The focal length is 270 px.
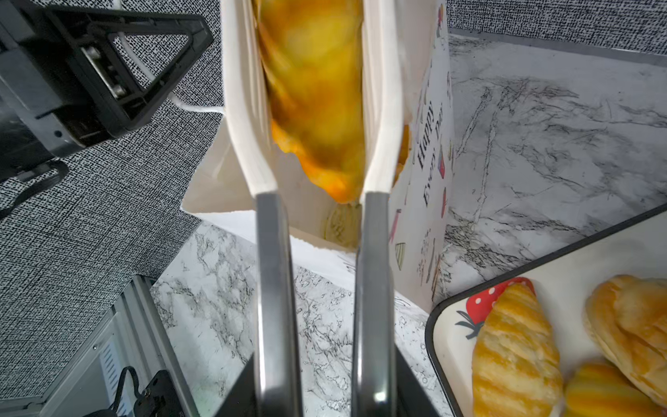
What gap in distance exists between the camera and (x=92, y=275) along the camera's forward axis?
0.514 meters

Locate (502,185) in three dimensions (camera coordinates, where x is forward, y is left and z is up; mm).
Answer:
(342, -216, 29)

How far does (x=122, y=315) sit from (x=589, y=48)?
0.902 metres

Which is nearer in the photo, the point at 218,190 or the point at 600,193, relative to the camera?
the point at 218,190

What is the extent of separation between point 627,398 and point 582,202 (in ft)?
0.576

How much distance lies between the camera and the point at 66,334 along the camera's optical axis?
20.87 inches

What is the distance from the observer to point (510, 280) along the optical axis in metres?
0.293

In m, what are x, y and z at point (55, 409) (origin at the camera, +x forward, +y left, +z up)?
(0.521, 0.534, -0.360)

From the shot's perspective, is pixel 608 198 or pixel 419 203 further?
pixel 608 198

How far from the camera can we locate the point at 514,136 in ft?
1.177

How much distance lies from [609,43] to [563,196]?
0.786ft

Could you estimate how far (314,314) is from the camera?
0.381 m

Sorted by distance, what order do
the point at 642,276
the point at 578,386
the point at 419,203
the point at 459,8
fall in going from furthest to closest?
1. the point at 459,8
2. the point at 642,276
3. the point at 578,386
4. the point at 419,203

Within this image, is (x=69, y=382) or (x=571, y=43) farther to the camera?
(x=69, y=382)

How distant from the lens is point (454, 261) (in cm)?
33.4

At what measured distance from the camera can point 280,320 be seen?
62 millimetres

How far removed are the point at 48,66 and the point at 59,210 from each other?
445 millimetres

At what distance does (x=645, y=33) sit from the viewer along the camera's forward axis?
337mm

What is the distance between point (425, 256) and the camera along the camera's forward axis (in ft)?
0.743

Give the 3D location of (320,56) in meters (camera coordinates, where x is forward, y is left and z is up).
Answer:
(0.088, 0.005, 0.048)

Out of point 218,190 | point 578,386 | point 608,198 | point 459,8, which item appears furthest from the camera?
point 459,8

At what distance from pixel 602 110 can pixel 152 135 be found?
2.221ft

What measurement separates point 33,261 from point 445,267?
64.5 centimetres
